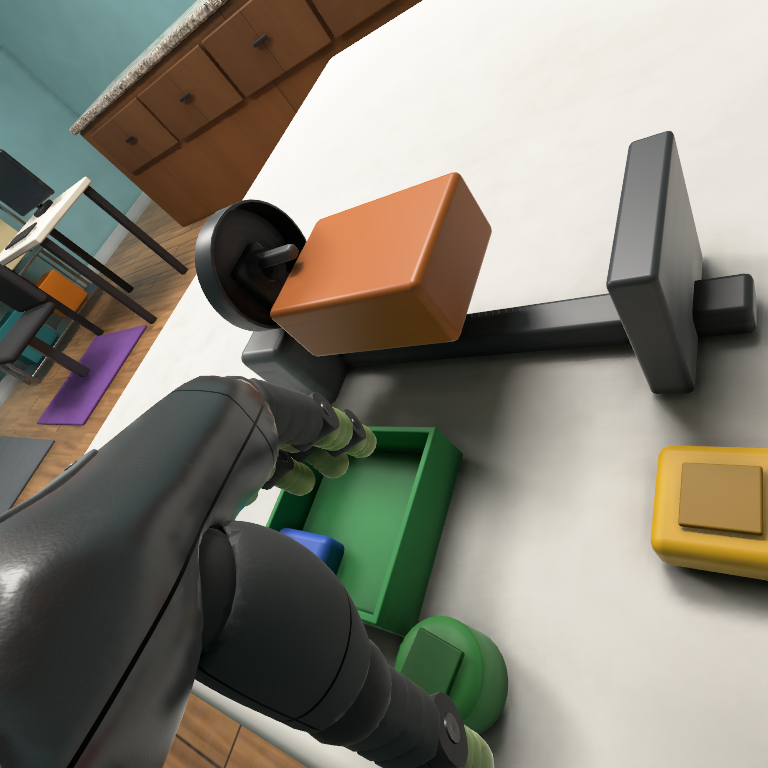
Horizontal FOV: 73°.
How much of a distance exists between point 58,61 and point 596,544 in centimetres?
559.5

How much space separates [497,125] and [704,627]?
1.526 ft

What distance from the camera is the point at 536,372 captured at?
1.042 ft

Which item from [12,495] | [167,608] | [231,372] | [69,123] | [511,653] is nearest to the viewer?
[167,608]

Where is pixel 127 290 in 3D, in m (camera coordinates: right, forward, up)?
(-1.883, 3.784, 0.686)

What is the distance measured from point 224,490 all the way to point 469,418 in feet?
0.79

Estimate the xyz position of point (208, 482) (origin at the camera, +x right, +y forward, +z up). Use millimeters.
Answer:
(-34, 100, -19)

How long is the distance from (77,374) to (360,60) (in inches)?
116.81

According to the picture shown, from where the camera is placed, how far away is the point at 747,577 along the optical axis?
8.04 inches

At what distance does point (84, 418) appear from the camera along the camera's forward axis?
2877 millimetres

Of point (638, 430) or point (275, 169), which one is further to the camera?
point (275, 169)

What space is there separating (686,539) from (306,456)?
156mm

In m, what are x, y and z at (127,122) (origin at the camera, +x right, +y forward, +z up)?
(-1.556, 3.126, 1.586)

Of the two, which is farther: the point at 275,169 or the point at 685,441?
the point at 275,169

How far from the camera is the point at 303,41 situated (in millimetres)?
2335

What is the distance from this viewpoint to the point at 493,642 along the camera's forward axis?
0.24m

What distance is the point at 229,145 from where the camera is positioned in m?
3.05

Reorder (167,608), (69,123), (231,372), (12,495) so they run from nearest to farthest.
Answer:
(167,608), (231,372), (12,495), (69,123)

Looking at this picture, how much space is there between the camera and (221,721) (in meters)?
1.27

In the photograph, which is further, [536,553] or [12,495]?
[12,495]

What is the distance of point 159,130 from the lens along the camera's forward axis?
122.00 inches

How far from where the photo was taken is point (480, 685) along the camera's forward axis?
8.41 inches

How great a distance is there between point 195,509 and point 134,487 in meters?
0.01
